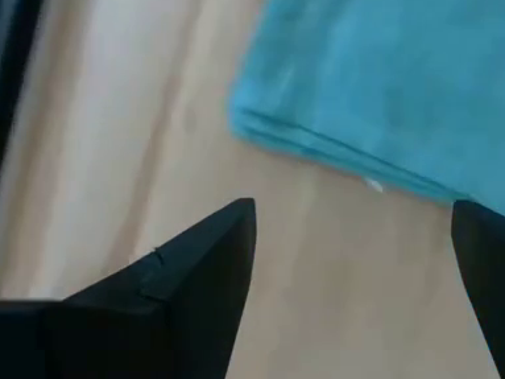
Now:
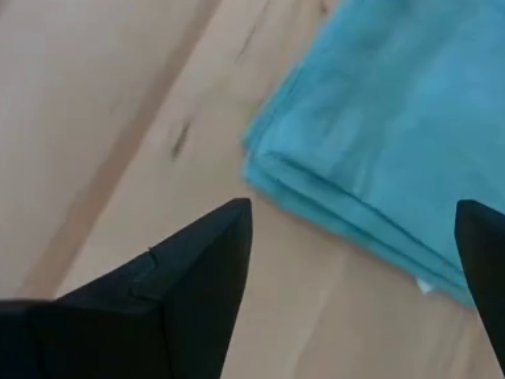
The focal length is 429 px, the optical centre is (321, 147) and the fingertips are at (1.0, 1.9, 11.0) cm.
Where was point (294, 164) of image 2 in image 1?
[254, 113]
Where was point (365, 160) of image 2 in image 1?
[306, 99]
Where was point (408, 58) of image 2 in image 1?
[322, 17]
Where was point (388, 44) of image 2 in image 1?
[305, 11]
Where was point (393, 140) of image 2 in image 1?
[324, 80]
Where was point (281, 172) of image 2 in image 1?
[247, 120]
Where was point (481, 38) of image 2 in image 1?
out of view
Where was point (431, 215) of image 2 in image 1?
[365, 128]
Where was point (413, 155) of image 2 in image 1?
[343, 87]
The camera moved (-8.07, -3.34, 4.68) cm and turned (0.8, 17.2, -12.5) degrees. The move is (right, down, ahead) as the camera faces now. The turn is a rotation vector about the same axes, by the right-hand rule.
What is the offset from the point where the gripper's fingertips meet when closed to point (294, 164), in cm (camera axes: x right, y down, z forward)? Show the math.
Match in image 1: (254, 113)
Lens distortion: small
Corrected for the turn = (254, 113) rotated by (-0.8, -17.2, 12.5) degrees = (122, 86)
Shift in x = 122 − 294 = -172 px
Pixels from centre = 122 − 321 = -199 px
Depth = (focal length × move right − pixels from centre × move ahead) ÷ shift = (429 × (-8.07) − (-199) × 4.68) ÷ (-172) = (-3462.03 − (-931.32)) ÷ (-172) = -2530.71 ÷ (-172) = 14.7 cm
Right of the camera = (x − centre x) × depth ÷ focal length = (294 − 321) × 14.7 ÷ 429 = -0.9 cm
Down from the camera = (y − centre y) × depth ÷ focal length = (164 − 147) × 14.7 ÷ 429 = 0.6 cm
From the fingertips = (right, down, depth) − fingertips = (-0.9, 0.6, 14.7) − (1.0, 1.9, 11.0) = (-1.9, -1.3, 3.7) cm
Is that point where the fingertips would close? no
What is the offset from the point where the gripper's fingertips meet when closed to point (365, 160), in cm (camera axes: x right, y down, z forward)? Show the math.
Match in image 1: (306, 99)
Lens distortion: small
Corrected for the turn = (306, 99) rotated by (-0.8, -17.2, 12.5) degrees = (184, 86)
Shift in x = 184 − 365 = -181 px
Pixels from centre = 184 − 321 = -137 px
Depth = (focal length × move right − pixels from centre × move ahead) ÷ shift = (429 × (-8.07) − (-137) × 4.68) ÷ (-181) = (-3462.03 − (-641.16)) ÷ (-181) = -2820.87 ÷ (-181) = 15.6 cm
Right of the camera = (x − centre x) × depth ÷ focal length = (365 − 321) × 15.6 ÷ 429 = 1.6 cm
Down from the camera = (y − centre y) × depth ÷ focal length = (160 − 147) × 15.6 ÷ 429 = 0.5 cm
From the fingertips = (right, down, depth) − fingertips = (1.6, 0.5, 15.6) − (1.0, 1.9, 11.0) = (0.6, -1.4, 4.6) cm
Is that point where the fingertips would close? no
